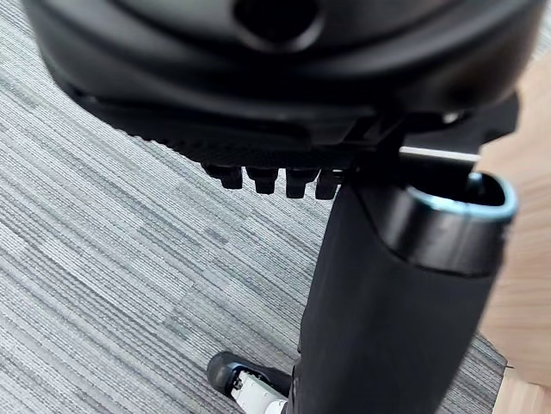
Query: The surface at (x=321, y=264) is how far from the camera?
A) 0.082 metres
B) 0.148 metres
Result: A
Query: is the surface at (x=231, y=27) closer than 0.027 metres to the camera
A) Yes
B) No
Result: B
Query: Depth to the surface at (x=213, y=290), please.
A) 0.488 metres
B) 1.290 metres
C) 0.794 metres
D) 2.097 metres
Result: A
